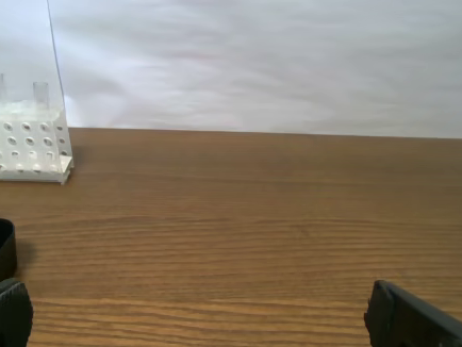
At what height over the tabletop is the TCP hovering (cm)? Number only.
17.0

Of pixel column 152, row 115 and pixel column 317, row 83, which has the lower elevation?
pixel column 152, row 115

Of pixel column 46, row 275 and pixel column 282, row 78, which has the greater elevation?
pixel column 282, row 78

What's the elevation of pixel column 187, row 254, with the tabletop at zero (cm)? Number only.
0.0

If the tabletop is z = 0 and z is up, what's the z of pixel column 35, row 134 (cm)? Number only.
6.9

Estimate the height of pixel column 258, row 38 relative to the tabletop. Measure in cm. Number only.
15.9

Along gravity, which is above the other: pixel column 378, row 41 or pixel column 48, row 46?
pixel column 378, row 41

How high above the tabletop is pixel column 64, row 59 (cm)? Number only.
11.5

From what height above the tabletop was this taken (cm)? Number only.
24.8

